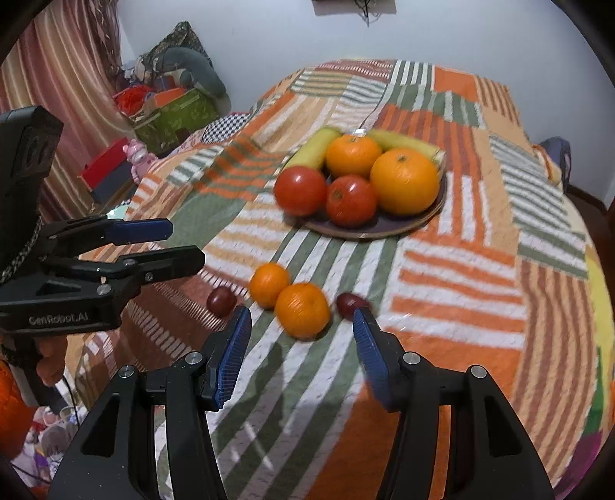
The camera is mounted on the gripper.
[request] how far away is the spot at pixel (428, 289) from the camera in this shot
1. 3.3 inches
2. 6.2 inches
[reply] 2.
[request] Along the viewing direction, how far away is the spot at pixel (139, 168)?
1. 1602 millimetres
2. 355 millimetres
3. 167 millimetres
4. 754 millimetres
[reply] 4.
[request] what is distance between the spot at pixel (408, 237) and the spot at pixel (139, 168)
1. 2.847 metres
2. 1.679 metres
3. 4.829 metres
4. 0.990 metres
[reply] 4.
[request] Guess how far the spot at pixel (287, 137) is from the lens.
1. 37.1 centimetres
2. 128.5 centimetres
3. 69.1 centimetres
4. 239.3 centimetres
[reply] 1.
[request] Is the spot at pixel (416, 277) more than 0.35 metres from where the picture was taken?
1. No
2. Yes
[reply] 1.
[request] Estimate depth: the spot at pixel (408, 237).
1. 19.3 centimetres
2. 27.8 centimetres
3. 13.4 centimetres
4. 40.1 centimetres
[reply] 1.
